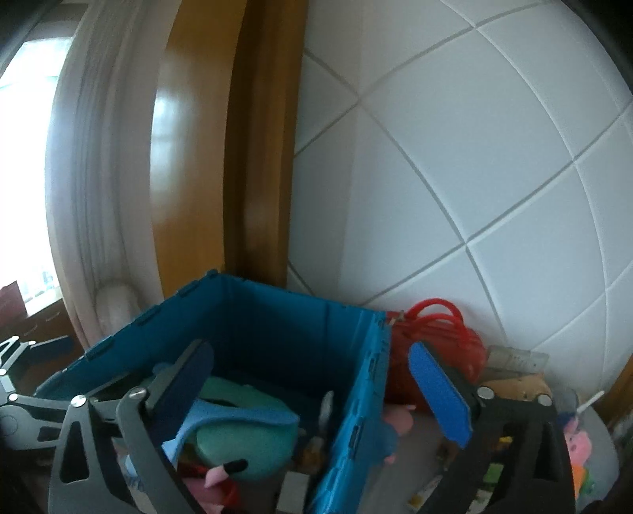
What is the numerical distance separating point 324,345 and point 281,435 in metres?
0.244

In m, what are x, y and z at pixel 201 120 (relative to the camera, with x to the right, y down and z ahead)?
(-0.255, -0.345, 0.441)

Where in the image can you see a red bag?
[435, 340]

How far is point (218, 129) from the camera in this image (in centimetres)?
43.7

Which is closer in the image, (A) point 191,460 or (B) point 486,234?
(A) point 191,460

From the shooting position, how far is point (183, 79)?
0.414 m

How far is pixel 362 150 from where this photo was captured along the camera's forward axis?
0.500 m

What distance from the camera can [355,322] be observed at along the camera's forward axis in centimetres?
47.5

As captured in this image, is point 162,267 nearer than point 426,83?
No

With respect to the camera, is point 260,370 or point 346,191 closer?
point 346,191

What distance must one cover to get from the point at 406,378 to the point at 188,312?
490mm

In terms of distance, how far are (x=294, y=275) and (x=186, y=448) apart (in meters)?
0.513

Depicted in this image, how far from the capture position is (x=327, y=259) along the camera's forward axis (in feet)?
2.045

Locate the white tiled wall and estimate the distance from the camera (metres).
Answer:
[475, 178], 0.428 metres

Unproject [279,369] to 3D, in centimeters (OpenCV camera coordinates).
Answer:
(-8.0, 24.9, 57.4)

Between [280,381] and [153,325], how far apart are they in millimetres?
357

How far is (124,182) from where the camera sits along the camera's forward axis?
849 millimetres

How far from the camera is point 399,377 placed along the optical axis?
48.3cm

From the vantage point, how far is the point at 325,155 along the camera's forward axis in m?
0.533
